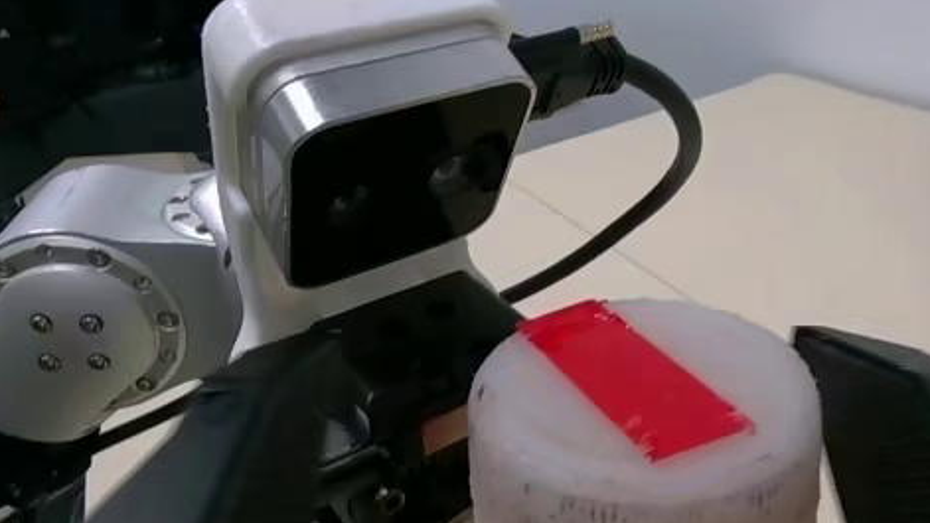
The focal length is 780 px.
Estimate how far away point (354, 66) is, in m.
0.11
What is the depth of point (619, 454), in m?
0.08
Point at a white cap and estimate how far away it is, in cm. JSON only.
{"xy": [632, 452], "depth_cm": 7.8}
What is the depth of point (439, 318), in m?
0.15
